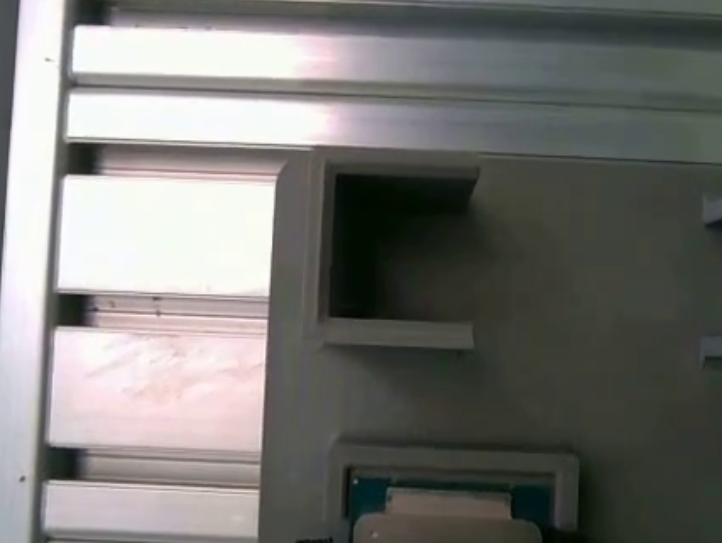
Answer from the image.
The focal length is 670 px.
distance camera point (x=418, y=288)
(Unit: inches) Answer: About 6.6 in.
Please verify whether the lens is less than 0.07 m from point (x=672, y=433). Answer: Nope.
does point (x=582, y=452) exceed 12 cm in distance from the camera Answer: Yep.
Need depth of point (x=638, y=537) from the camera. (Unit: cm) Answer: About 15.8 cm.
